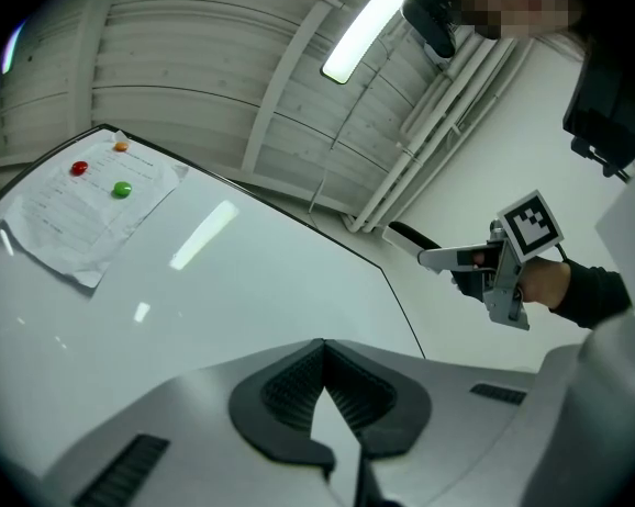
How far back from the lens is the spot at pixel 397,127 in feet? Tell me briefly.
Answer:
Roughly 4.4 ft from the viewpoint.
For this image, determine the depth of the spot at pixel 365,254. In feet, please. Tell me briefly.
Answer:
5.4 ft from the camera.
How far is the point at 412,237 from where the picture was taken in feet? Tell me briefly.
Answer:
0.8 ft or so.
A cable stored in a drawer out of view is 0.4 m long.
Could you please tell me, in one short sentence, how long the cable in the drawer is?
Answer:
The cable in the drawer is 0.4 m long.
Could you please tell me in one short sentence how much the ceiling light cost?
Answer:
I'm sorry, but I can't tell the light's price from a photo.
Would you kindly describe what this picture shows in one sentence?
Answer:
The picture shows a gripper's dark jaws in front of a glossy white board with a sheet of paper and red, green and orange round pieces on it, while a hand on the right holds a grey device with a black-and-white square marker under a white ceiling.
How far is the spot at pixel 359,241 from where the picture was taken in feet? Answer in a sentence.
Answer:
It's 5.8 ft away.
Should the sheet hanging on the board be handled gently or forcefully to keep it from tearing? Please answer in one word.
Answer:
Gently.
